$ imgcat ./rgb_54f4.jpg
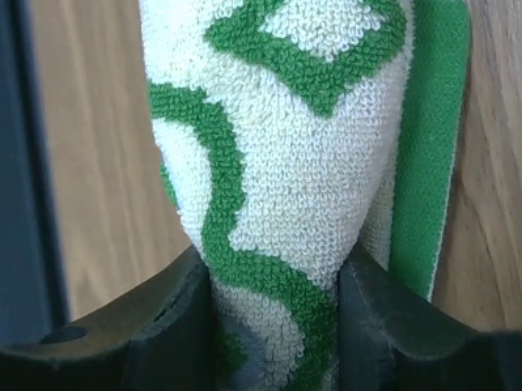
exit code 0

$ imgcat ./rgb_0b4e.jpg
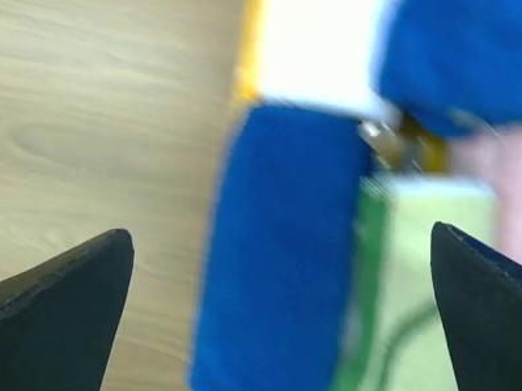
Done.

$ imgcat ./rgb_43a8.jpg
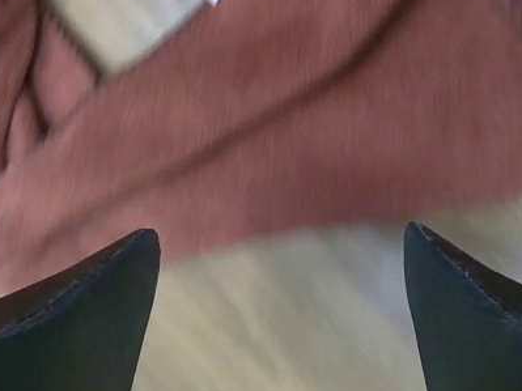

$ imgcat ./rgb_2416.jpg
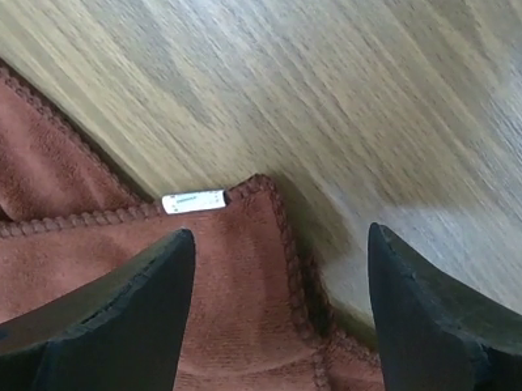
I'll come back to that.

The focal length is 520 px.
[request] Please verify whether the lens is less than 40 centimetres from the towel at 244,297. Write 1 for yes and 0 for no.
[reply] 1
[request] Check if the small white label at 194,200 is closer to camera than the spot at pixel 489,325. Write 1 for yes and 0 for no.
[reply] 0
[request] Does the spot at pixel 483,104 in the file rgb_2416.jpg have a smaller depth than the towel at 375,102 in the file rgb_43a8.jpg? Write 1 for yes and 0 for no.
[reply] 1
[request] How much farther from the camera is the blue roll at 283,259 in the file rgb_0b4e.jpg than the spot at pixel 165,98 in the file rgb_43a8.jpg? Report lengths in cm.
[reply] 7.4 centimetres
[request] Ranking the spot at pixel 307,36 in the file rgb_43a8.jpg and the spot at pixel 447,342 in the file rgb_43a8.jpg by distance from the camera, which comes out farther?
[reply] The spot at pixel 307,36 in the file rgb_43a8.jpg
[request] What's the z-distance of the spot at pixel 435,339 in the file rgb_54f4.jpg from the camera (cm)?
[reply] 7.0 centimetres
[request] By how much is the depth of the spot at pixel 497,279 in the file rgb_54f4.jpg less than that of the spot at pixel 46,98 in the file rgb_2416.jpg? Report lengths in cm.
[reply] 5.6 centimetres
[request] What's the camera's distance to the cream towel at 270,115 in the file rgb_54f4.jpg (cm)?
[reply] 10.1 centimetres
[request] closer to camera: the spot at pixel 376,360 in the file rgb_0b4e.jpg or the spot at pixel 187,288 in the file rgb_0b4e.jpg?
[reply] The spot at pixel 376,360 in the file rgb_0b4e.jpg
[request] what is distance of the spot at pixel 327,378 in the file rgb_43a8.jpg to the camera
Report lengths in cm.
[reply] 19.6 centimetres
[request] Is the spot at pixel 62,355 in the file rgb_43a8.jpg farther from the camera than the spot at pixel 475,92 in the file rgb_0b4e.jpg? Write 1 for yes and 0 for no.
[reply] 0
